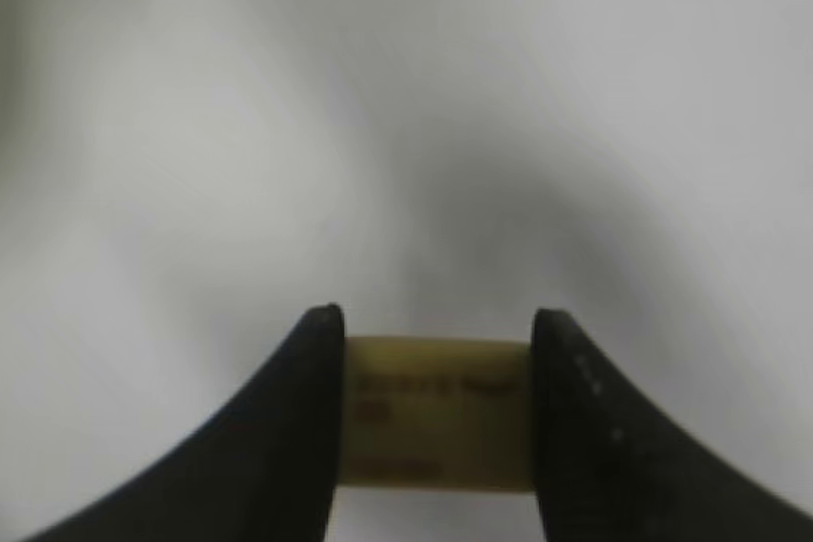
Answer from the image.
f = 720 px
(1) Before the grasp: does the small tan rectangular eraser fit within a 2 inches grip aperture?
Solution: yes
(2) what is distance of the small tan rectangular eraser to the camera
Solution: 4 inches
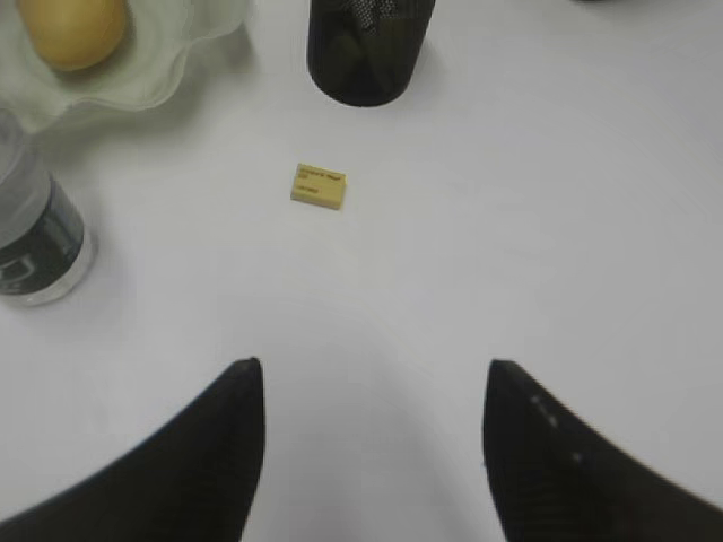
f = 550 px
(3) Before the grasp: does the eraser fit within a 2 inches grip aperture?
Solution: yes
(4) what is distance of the pen holder to the camera
Solution: 13 inches
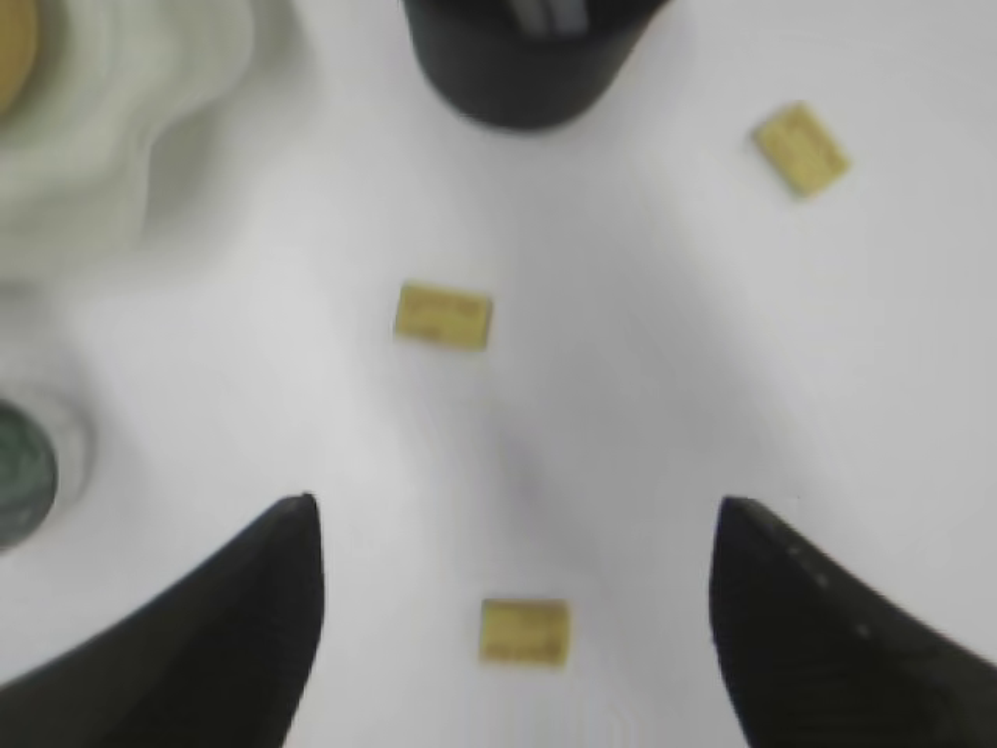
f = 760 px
(5) Before the grasp: does the erasers fit within a 0.4 inches grip aperture?
Solution: no
(6) what is distance of the erasers to the camera
Solution: 11 inches
